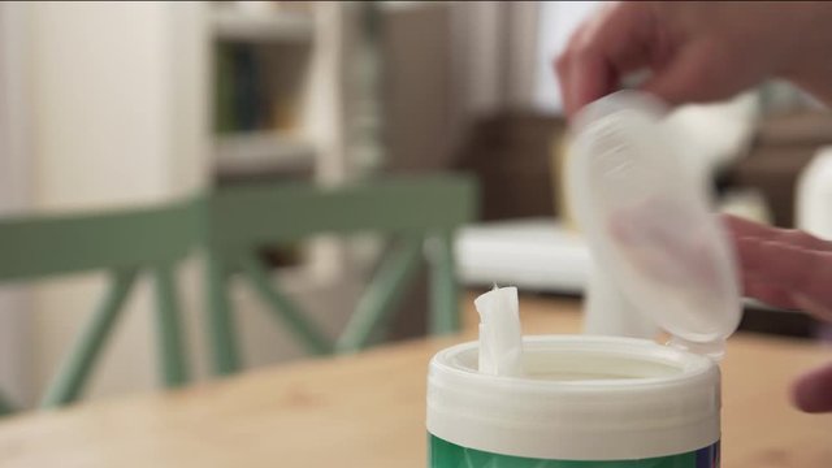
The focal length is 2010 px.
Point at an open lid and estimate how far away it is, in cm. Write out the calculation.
Location: (654, 221)
Edges: (597, 102), (719, 356)
Apparent size = √((719 − 597)² + (356 − 102)²) = 282 px
Physical size ≈ 8.9 cm
Distance = focal length × physical size / apparent size = 2010 × 8.9 / 282 = 63.4 cm
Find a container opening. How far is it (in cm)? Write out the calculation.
Location: (584, 365)
Edges: (456, 360), (683, 368)
Apparent size = √((683 − 456)² + (368 − 360)²) = 227 px
Physical size ≈ 7.2 cm
Distance = focal length × physical size / apparent size = 2010 × 7.2 / 227 = 63.8 cm
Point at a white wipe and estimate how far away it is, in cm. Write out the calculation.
Location: (499, 332)
Edges: (495, 286), (502, 375)
Apparent size = √((502 − 495)² + (375 − 286)²) = 89 px
Physical size ≈ 2.7 cm
Distance = focal length × physical size / apparent size = 2010 × 2.7 / 89 = 61.0 cm
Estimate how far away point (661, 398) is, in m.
0.60
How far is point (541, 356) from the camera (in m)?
0.64
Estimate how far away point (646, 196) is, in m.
0.63
